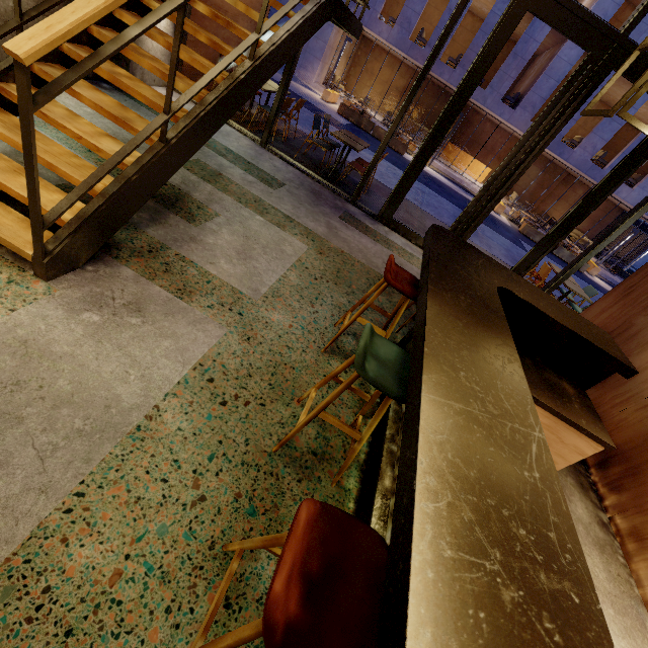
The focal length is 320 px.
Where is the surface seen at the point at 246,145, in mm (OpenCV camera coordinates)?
(-1390, -3206, 5812)

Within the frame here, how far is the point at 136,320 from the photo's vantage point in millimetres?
2268

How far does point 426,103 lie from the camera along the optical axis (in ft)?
79.8

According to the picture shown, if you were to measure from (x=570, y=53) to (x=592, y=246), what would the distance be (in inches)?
701

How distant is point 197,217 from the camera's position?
351 cm

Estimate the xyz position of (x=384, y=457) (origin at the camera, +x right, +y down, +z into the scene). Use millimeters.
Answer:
(401, 885, 2154)

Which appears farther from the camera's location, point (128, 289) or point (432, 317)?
point (128, 289)

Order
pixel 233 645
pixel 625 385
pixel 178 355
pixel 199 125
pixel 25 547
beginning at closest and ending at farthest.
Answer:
pixel 233 645, pixel 25 547, pixel 178 355, pixel 199 125, pixel 625 385

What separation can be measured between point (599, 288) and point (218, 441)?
21.0m

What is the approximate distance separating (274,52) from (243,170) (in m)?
2.06

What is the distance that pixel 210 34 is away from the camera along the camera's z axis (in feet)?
9.79

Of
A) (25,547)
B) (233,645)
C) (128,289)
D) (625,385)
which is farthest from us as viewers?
(625,385)

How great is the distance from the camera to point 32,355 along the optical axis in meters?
1.81

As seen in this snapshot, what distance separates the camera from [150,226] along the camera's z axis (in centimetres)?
304

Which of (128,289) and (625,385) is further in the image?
(625,385)

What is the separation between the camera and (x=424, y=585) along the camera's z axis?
0.71m

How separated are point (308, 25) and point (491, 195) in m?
3.82

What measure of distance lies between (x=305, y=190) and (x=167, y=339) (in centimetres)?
416

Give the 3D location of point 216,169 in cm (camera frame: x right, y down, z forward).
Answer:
(-151, -217, 454)

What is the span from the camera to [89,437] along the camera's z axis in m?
1.66

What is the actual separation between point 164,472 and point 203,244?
7.25 feet

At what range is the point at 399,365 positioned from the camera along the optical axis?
1.76 m
